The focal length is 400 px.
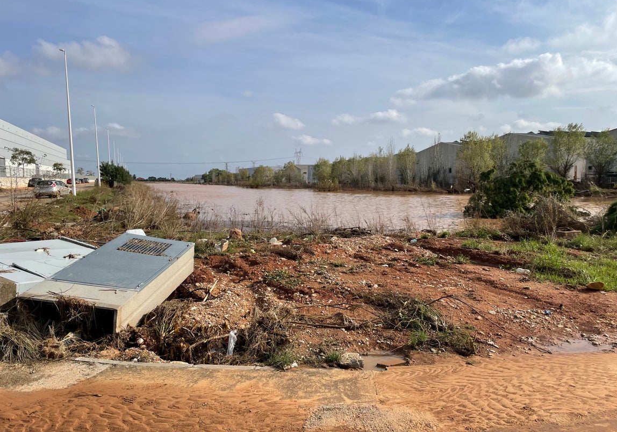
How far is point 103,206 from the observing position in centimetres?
1891

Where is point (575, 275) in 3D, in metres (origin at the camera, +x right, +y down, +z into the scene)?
(5.73, 1.29, 8.66)

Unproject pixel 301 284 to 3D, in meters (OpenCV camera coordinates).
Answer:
(-0.13, 1.31, 7.64)

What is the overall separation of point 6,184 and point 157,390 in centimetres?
4403

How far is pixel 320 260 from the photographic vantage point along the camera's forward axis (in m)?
9.58

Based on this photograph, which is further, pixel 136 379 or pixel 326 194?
pixel 326 194

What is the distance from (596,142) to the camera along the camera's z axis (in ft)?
158

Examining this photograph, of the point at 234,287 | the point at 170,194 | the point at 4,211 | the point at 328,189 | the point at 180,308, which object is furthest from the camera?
the point at 328,189

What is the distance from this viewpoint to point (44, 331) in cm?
472

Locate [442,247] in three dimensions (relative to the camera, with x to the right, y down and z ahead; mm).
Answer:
(3932, 929, 11853)

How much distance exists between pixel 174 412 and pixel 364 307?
148 inches

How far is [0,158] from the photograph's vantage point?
180 feet

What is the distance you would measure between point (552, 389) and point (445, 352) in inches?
52.0

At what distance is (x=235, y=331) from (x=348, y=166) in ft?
225

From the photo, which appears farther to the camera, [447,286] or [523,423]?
[447,286]

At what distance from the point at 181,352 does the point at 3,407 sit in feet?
5.84

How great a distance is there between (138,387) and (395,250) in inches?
339

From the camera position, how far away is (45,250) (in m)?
6.43

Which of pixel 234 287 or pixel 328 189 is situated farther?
pixel 328 189

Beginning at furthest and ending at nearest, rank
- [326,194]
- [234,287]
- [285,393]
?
1. [326,194]
2. [234,287]
3. [285,393]

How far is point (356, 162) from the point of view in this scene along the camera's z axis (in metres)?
71.1

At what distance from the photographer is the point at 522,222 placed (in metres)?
14.1

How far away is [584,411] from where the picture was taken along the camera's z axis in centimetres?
358
